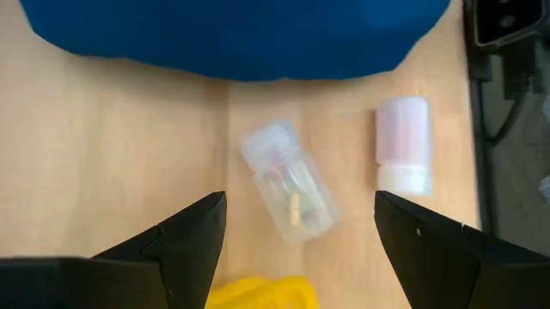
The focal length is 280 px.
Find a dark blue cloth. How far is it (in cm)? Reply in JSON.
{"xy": [232, 34], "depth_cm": 11.8}
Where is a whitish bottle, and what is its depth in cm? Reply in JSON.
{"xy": [402, 147], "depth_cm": 16.2}
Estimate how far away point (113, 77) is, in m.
0.144
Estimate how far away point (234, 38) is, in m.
0.119
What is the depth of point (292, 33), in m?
0.123
